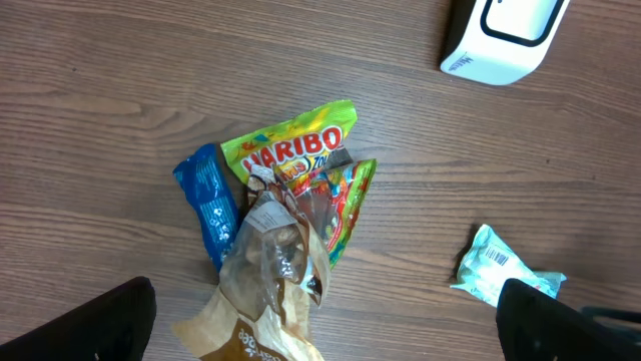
Q1. With the point at (543,298) as zero, what's the depth of the point at (144,133)? Reply in plain English.
A1. by 26.6 centimeters

Q2. In terms of distance to the camera, which is greater: the point at (163,42) or the point at (584,153)? Reply in plain English.
A2. The point at (584,153) is deeper.

Q3. What distance is there between the point at (274,73) and the point at (543,298)? Reply in plain English.
A3. approx 33.1 centimeters

Q4. Give the depth of the point at (274,73) relative to the camera. Reply in plain English.
A4. The camera is 35.5 centimeters from the point at (274,73).

Q5. If I'm looking through this camera, how far away is the point at (29,258)? Reply in plain English.
A5. 33.5 centimeters, roughly.

Q6. I want to know how far the point at (163,15) is from the camera. Reply in plain English.
A6. Estimated at 33.9 centimeters.

Q7. how far is the point at (144,133) from the point at (163,15) in real life
Reply in plain English.
A7. Somewhere around 12.6 centimeters.

